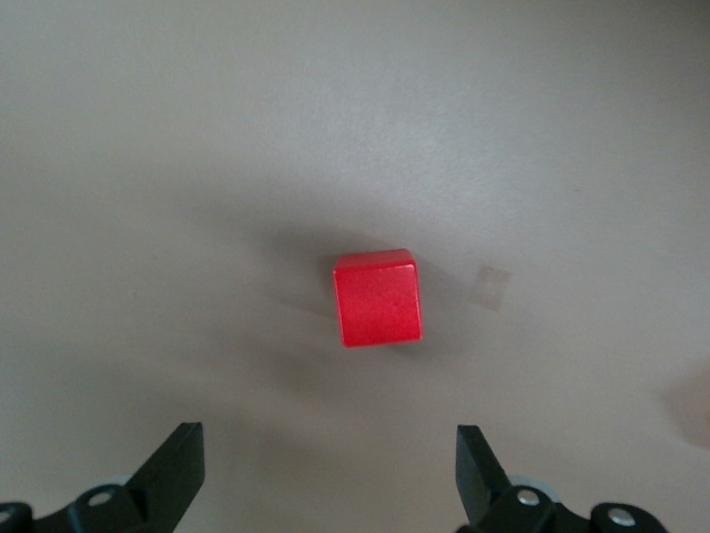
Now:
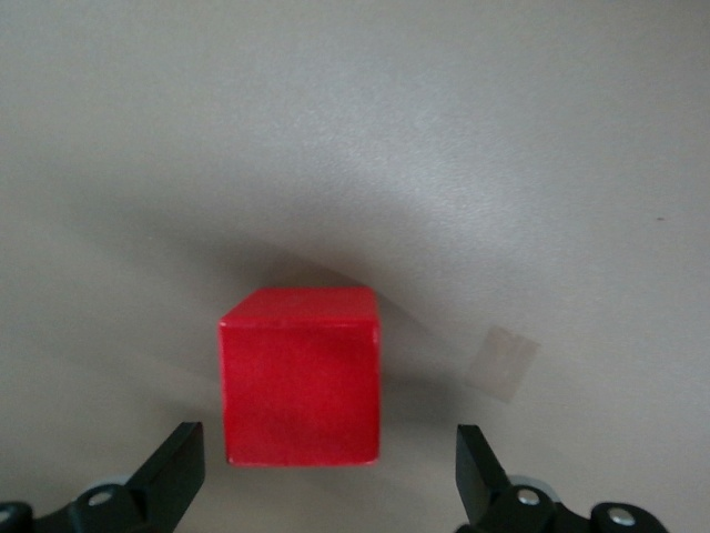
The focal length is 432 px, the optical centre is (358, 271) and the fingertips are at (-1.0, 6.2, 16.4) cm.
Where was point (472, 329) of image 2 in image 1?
[470, 268]
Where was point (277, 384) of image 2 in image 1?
[365, 302]
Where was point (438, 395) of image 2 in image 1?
[452, 310]
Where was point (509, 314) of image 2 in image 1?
[491, 257]
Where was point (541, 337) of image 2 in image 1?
[513, 269]
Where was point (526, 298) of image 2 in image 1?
[500, 246]
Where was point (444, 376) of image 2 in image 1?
[455, 298]
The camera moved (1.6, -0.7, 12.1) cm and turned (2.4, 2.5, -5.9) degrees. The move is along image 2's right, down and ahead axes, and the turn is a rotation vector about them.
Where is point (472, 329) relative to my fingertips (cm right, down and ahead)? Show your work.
Same point in image 1: (470, 268)
Lens distortion: small
Without the rotation = (470, 268) rotated by (-2.4, -2.5, 5.9) degrees = (449, 296)
Parallax in y = 296 - 329 = -33 px
Pixels from centre = 296 - 271 = 25 px
Depth = (focal length * move down - pixels from centre * move ahead) / parallax = (432 * (-0.7) - 25 * 12.1) / (-33) = (-302.4 - 302.5) / (-33) = -604.9 / (-33) = 18.3 cm
Right of the camera = (x - centre x) * depth / focal length = (472 - 358) * 18.3 / 432 = 4.8 cm
Down from the camera = (y - centre y) * depth / focal length = (329 - 271) * 18.3 / 432 = 2.5 cm
From the fingertips = (right, down, depth) - fingertips = (4.8, 2.5, 18.3) - (-1.0, 6.2, 16.4) = (5.8, -3.7, 1.9) cm
Would the fingertips close on that exact spot? no
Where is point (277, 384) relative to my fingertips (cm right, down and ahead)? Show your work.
Same point in image 1: (365, 302)
Lens distortion: small
Without the rotation = (365, 302) rotated by (-2.4, -2.5, 5.9) degrees = (342, 320)
Parallax in x = 342 - 277 = 65 px
Pixels from centre = 342 - 358 = -16 px
Depth = (focal length * move right - pixels from centre * move ahead) / parallax = (432 * 1.6 - (-16) * 12.1) / 65 = (691.2 - (-193.6)) / 65 = 884.8 / 65 = 13.6 cm
Right of the camera = (x - centre x) * depth / focal length = (277 - 358) * 13.6 / 432 = -2.5 cm
Down from the camera = (y - centre y) * depth / focal length = (384 - 271) * 13.6 / 432 = 3.6 cm
From the fingertips = (right, down, depth) - fingertips = (-2.5, 3.6, 13.6) - (-1.0, 6.2, 16.4) = (-1.5, -2.6, -2.8) cm
Would the fingertips close on that exact spot? no
